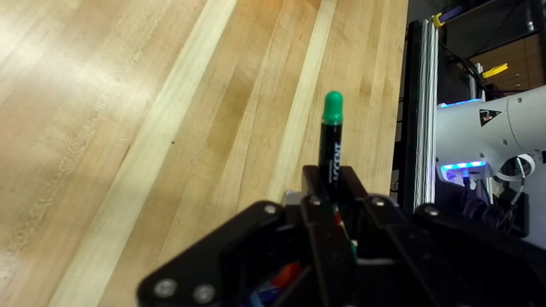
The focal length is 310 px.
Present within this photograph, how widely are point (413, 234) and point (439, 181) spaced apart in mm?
626

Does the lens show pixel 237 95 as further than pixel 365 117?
No

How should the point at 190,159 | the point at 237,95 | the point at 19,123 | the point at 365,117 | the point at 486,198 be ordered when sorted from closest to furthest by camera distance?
the point at 19,123
the point at 190,159
the point at 237,95
the point at 365,117
the point at 486,198

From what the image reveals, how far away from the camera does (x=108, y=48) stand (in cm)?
24.3

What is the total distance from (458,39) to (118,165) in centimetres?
342.9

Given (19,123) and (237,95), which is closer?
(19,123)

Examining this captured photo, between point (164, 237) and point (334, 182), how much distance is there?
0.500 feet

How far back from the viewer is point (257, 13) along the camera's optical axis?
1.156ft

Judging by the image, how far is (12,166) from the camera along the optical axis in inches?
7.57

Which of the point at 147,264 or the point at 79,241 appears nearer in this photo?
the point at 79,241

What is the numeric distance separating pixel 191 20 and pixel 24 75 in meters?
0.146

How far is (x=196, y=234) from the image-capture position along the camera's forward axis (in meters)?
0.258

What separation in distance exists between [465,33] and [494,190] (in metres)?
2.626

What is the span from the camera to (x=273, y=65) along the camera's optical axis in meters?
0.353

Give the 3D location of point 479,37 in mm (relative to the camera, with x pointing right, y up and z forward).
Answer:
(1816, 1026, 2759)

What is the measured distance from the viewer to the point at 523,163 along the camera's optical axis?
830 mm

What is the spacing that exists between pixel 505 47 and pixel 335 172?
3147 millimetres

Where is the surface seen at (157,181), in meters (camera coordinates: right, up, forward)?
(-0.091, -0.022, 0.247)

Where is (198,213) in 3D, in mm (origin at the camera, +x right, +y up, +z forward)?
(-63, -50, 262)

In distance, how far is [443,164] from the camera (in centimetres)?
64.5

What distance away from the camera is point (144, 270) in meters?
0.228

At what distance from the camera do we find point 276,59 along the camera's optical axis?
35.8cm

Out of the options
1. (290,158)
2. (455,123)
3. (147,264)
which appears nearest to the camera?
(147,264)
